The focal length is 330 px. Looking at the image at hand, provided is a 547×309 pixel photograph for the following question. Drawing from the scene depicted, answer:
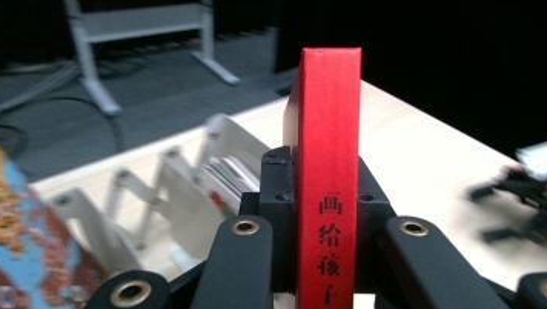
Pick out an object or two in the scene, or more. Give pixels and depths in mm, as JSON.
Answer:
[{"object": "rack", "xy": [175, 191], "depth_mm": 333}]

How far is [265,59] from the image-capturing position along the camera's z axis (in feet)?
8.141

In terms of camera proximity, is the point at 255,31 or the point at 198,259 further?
the point at 255,31

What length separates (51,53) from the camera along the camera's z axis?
2.019m

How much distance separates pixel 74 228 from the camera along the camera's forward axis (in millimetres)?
410

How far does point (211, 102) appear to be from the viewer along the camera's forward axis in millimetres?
1931

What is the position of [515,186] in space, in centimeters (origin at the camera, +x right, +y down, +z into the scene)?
(35.9, 4.8, 48.4)

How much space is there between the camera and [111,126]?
1.658 meters

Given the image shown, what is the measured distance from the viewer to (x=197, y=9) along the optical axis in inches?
82.39

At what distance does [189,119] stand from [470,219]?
150.5 cm

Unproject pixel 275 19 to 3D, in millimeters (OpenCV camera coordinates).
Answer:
(21, -1197, 2938)

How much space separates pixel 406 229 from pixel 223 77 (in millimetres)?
2169

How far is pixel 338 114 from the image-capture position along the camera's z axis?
0.069 metres

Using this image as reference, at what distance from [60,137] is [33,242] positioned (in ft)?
5.215

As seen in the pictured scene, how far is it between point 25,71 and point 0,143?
0.688 m

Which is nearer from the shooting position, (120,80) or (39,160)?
(39,160)

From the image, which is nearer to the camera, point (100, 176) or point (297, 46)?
point (100, 176)

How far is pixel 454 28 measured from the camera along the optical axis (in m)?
1.266
